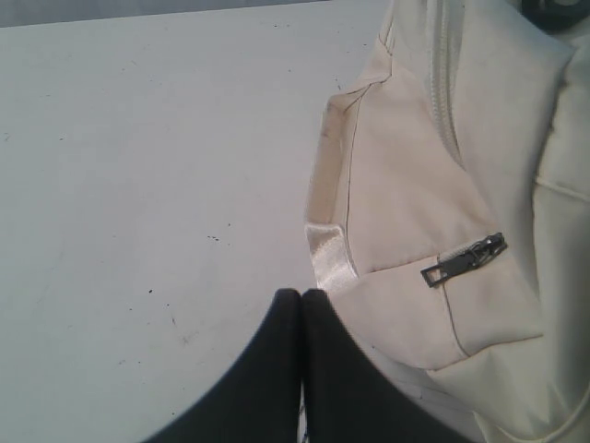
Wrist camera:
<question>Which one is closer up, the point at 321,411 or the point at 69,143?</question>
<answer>The point at 321,411</answer>
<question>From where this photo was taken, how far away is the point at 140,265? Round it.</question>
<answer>31 cm</answer>
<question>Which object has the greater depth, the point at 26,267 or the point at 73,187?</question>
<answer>The point at 73,187</answer>
